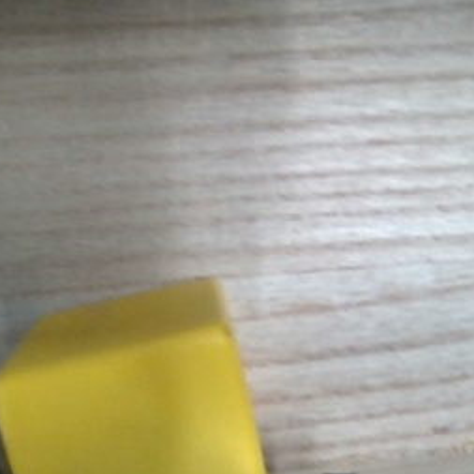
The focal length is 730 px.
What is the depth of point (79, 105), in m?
0.180
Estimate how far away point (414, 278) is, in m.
0.192
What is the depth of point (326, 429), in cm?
19.6
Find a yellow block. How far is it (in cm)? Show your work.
Location: (120, 398)
Edge pixels: (12, 467), (252, 410)
Size in the image = √((252 − 12)² + (467 − 410)²) = 247 px
Actual size ≈ 4.8 cm
Depth = focal length × actual size / size in the image = 730 × 4.8 / 247 = 14.2 cm
